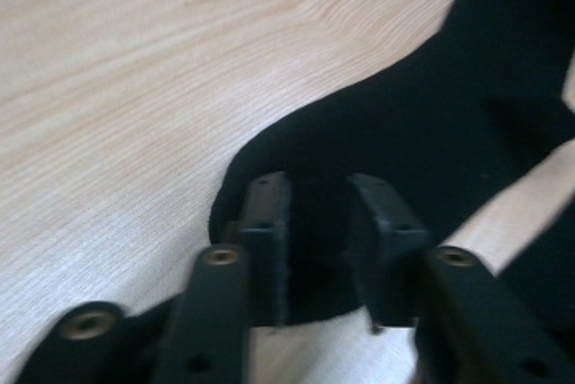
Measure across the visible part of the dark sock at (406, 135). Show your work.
True span ≈ 7.7 cm
Edge pixels: (366, 81), (467, 215)
Span in the image = √((467 - 366)² + (215 - 81)²) = 168 px
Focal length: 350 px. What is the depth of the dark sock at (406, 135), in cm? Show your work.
Distance from the camera = focal length × true span / span in the image = 350 × 7.7 / 168 = 16.0 cm
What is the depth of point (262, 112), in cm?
15.5
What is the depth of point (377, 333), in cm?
11.9
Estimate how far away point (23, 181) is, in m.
0.127
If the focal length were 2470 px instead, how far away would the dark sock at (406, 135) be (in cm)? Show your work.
Distance from the camera = focal length × true span / span in the image = 2470 × 7.7 / 168 = 113.2 cm
